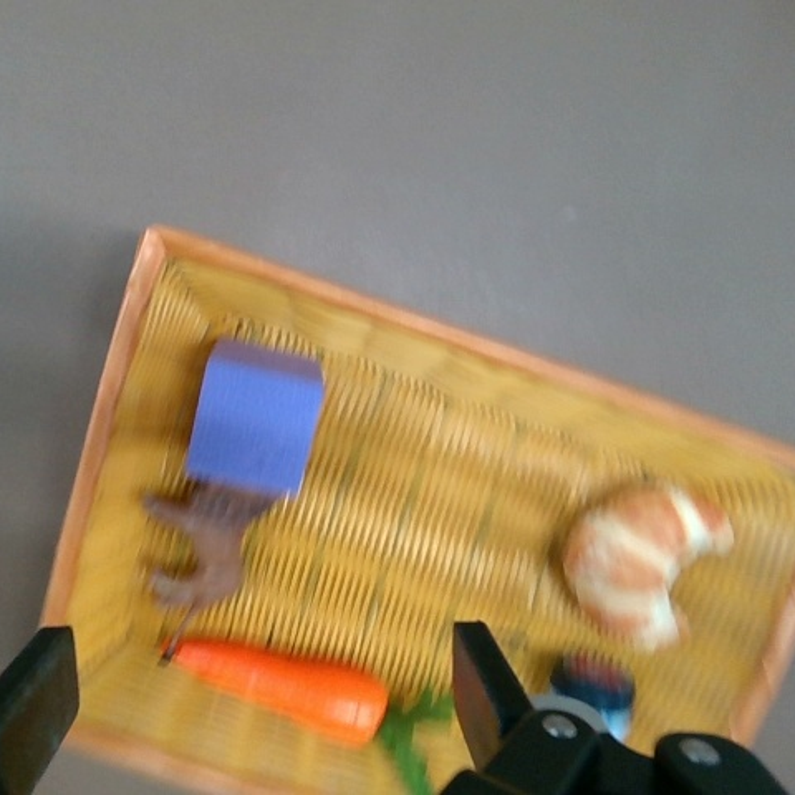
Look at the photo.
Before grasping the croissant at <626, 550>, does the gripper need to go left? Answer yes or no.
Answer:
No.
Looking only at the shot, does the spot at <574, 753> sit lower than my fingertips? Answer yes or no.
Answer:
Yes.
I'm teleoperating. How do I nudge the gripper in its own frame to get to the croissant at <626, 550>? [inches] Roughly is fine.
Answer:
8 inches to the right / 2 inches down / 7 inches forward.
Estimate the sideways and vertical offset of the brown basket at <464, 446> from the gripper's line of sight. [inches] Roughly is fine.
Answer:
4 inches to the right / 0 inches up.
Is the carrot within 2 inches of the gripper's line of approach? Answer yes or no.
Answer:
No.
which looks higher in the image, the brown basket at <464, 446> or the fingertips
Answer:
The brown basket at <464, 446>.
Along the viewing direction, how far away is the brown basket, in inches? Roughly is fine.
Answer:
15 inches.
